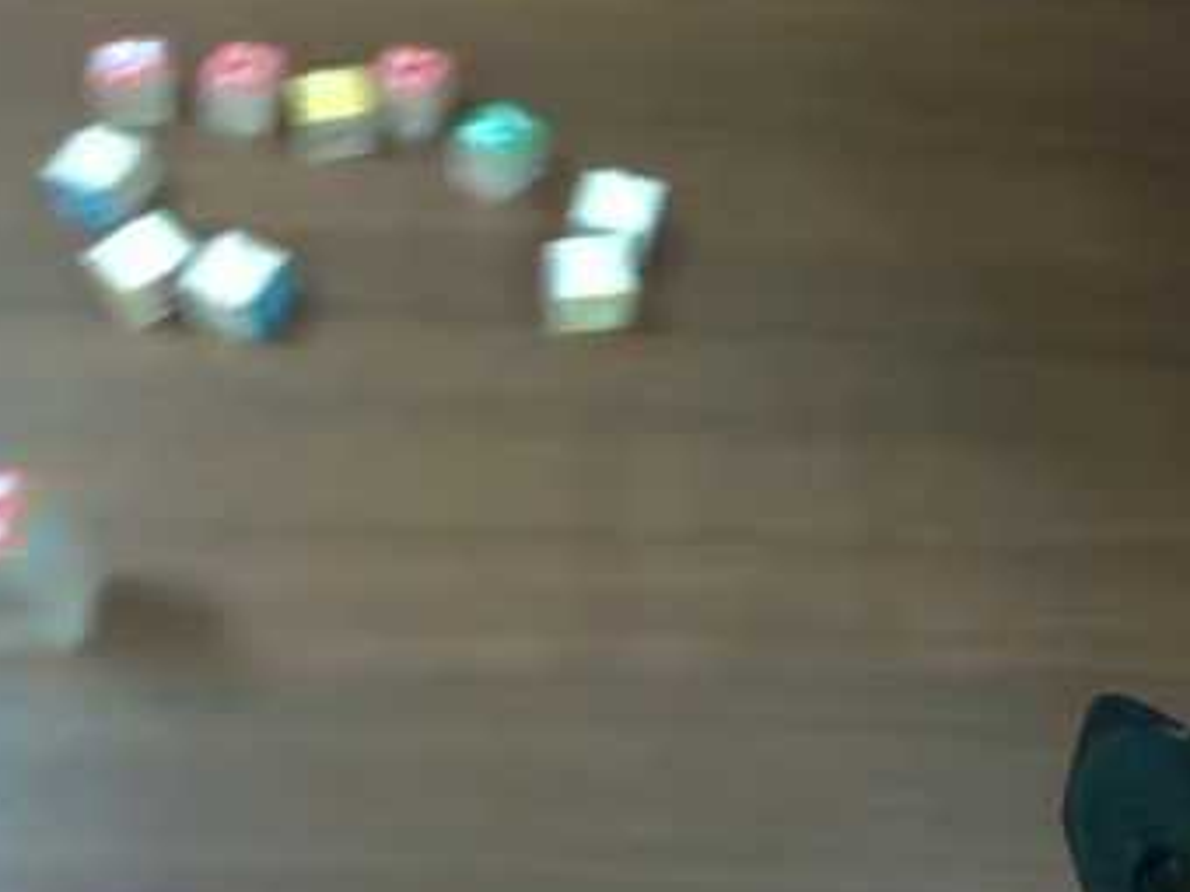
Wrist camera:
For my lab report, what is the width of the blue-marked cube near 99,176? Something like 4.1 cm.
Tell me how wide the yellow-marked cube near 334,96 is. Approximately 4.2 cm.
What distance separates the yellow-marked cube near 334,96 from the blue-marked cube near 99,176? Close to 11.2 cm.
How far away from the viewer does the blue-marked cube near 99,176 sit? Approximately 50.0 cm.
